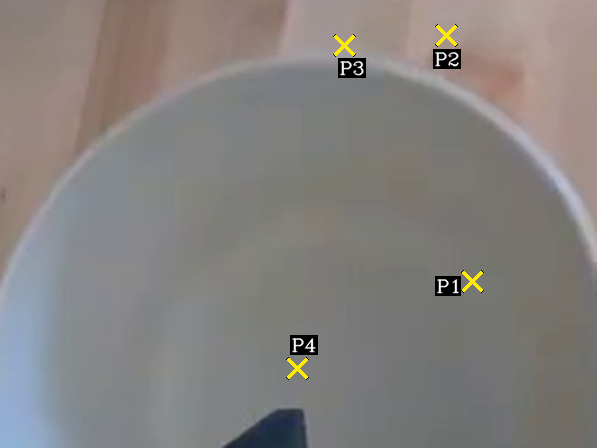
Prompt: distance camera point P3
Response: approximately 311mm

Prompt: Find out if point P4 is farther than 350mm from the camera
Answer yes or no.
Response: no

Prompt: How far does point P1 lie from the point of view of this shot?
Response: approximately 269mm

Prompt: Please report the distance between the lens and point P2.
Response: approximately 300mm

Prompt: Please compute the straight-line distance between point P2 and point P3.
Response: approximately 37mm

